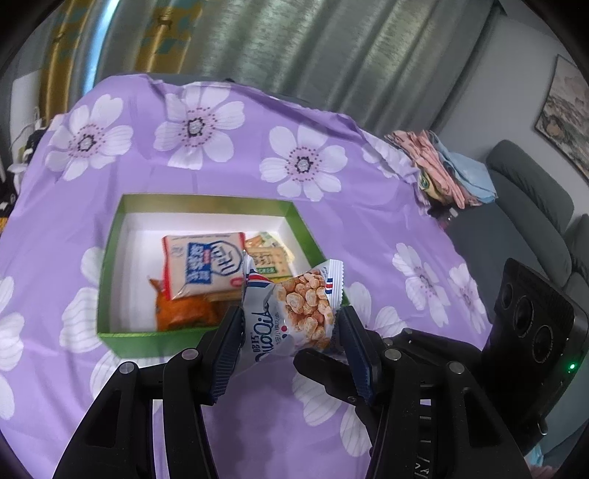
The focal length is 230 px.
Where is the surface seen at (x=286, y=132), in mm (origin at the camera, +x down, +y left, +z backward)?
(-308, 15, -529)

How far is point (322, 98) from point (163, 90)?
2.553 feet

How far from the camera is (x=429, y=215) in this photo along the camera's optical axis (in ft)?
2.58

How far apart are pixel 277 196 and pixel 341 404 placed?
42.9cm

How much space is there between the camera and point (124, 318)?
0.20 m

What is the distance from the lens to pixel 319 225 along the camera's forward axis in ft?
1.56

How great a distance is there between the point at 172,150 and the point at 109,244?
1.190 ft

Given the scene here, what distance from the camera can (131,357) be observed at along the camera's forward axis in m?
0.17

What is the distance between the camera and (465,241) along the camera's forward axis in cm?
66.2

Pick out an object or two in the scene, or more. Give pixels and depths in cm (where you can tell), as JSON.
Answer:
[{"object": "silver peanut snack packet", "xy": [294, 313], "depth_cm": 10.7}, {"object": "orange packet", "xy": [183, 310], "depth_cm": 19.7}, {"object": "purple tablecloth", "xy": [220, 155], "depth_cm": 50.4}, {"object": "green cardboard box", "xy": [109, 264], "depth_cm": 18.6}, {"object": "grey sofa", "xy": [534, 205]}, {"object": "red-edged blue-and-white cracker pack", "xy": [202, 264], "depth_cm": 20.3}]

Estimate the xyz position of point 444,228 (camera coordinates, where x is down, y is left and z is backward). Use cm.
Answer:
(-8.8, -58.6, -72.7)

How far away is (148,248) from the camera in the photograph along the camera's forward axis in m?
0.28

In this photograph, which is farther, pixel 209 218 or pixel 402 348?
pixel 209 218

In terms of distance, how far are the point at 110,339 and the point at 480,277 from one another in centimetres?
95.3

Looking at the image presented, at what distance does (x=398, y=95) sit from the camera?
3.051ft

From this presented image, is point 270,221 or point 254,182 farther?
point 254,182

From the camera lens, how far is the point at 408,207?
713mm

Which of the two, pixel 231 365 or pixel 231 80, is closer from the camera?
pixel 231 365
